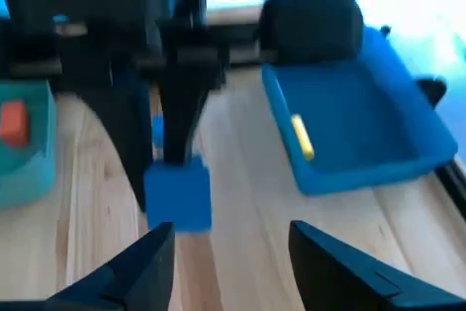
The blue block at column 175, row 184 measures 3.0 centimetres across.
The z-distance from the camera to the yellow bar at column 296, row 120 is 45.5 centimetres.
